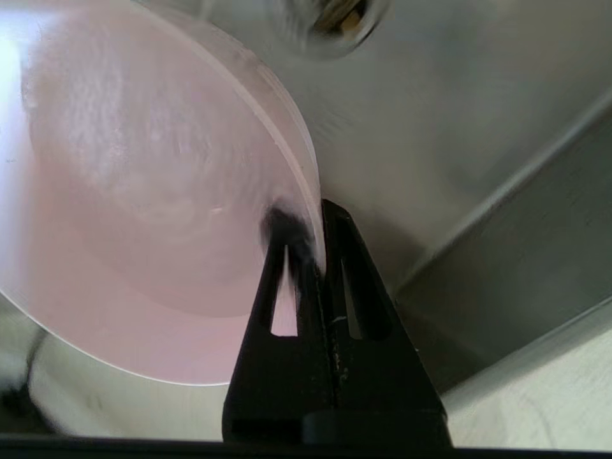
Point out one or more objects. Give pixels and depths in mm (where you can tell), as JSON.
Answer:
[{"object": "pale pink bowl", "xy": [107, 191]}, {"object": "steel sink", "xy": [502, 127], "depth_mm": 414}]

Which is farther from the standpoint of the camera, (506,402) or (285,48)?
(285,48)

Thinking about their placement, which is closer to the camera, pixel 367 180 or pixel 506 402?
pixel 506 402

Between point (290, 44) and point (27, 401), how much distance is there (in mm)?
537

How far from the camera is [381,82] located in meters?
0.436

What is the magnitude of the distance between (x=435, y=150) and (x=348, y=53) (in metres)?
0.137

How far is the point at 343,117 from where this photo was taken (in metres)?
0.461

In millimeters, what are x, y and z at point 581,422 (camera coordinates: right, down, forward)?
(176, 124, 275)

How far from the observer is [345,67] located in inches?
17.41

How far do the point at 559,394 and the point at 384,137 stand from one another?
0.937 ft

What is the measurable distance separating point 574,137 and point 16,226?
1.456ft

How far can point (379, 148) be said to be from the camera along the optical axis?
460 mm

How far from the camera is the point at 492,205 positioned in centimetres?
44.1

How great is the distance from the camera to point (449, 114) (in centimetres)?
42.6

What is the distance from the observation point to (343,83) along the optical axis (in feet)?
1.472

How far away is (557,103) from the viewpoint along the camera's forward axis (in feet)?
1.283

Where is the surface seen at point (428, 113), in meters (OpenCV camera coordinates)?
(0.125, -0.120, 0.433)

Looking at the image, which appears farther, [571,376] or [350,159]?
[350,159]
